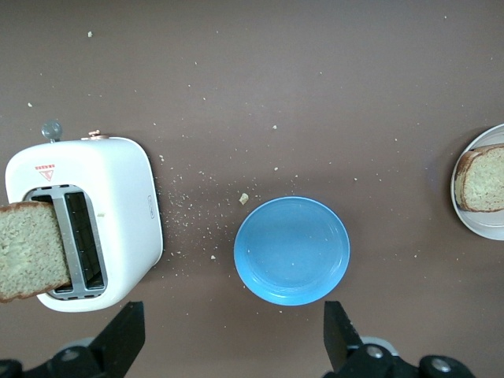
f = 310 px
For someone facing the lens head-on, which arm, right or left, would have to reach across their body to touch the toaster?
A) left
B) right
A
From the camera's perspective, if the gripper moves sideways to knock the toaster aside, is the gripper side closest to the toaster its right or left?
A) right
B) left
B
